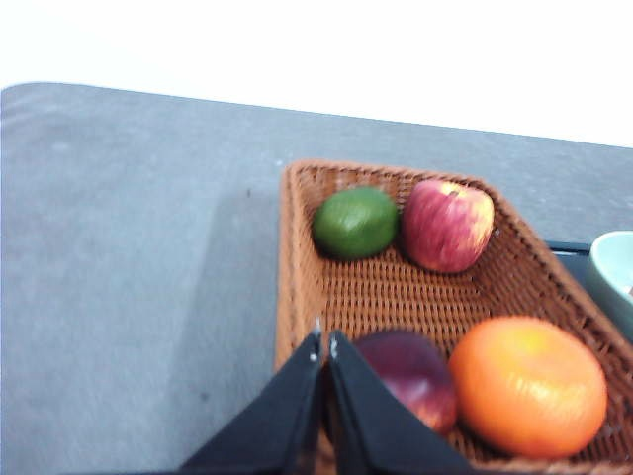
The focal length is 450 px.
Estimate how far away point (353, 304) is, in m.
0.330
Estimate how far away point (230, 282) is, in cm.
34.8
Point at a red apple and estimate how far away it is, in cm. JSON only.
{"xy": [447, 224], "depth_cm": 33.8}
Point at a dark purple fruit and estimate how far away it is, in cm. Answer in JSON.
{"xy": [407, 376], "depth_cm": 20.7}
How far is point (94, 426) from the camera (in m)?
0.239
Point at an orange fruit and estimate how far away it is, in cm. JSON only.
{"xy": [529, 384], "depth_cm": 21.6}
